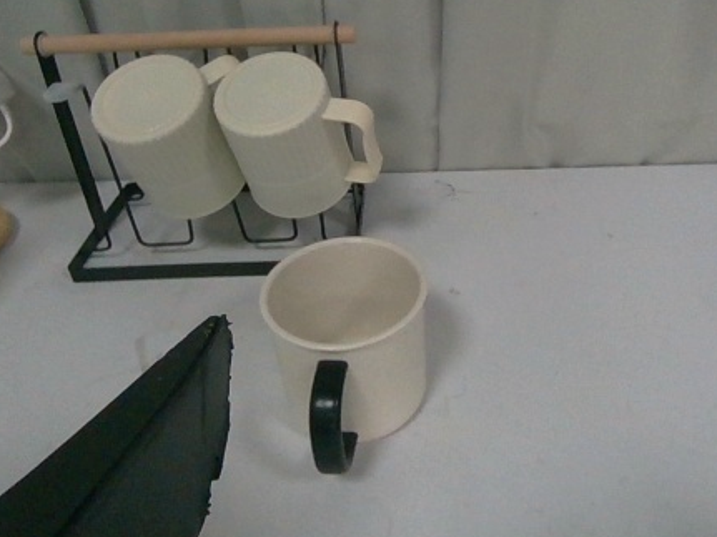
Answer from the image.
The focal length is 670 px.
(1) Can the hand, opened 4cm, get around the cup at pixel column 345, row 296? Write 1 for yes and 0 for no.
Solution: 0
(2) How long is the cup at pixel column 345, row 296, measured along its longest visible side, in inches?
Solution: around 4.7in
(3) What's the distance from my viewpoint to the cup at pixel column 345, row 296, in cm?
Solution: around 43.8cm
